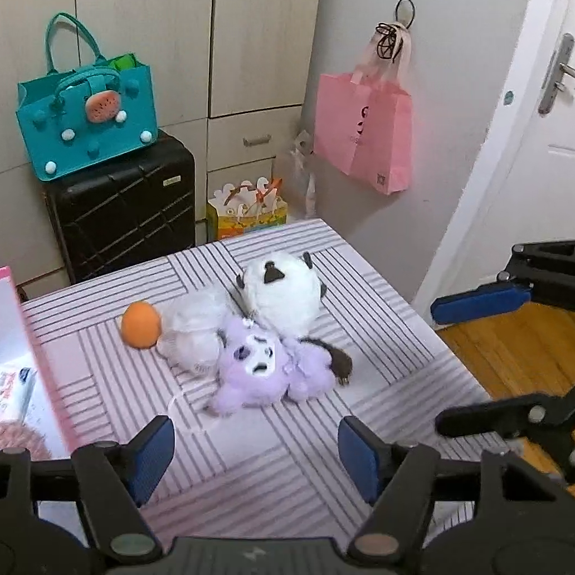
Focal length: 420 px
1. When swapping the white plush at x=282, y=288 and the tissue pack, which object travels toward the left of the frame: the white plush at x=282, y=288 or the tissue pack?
the white plush
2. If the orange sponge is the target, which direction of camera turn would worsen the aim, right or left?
right
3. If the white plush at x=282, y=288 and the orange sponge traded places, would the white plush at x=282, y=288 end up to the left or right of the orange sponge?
left
